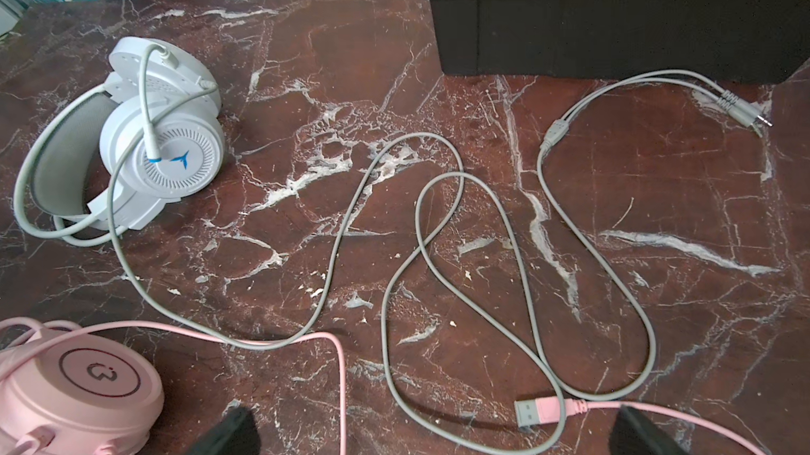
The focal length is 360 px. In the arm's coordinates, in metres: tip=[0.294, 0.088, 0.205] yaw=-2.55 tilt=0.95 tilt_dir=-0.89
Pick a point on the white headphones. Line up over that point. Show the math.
White headphones: pixel (150, 124)
Where the gripper would land: (460, 420)
Gap right in the image ~ -0.247 m
Gap up in the image ~ 0.207 m
Image right, in the arm's axes = (cos(yaw), sin(yaw)) = (cos(-2.55), sin(-2.55)) = (-0.830, -0.558)
Image up, in the arm's axes = (-sin(yaw), cos(yaw)) = (0.558, -0.830)
Move = gap right * image right + gap up * image up = -0.247 * (-0.830, -0.558) + 0.207 * (0.558, -0.830) = (0.321, -0.034) m
Target = tip + move = (0.294, 0.088) + (0.321, -0.034) = (0.615, 0.054) m
Length of the move = sqrt(0.321**2 + (-0.034)**2) = 0.323 m
Lined up before moving (within 0.02 m)? 0.323 >= 0.02, so no
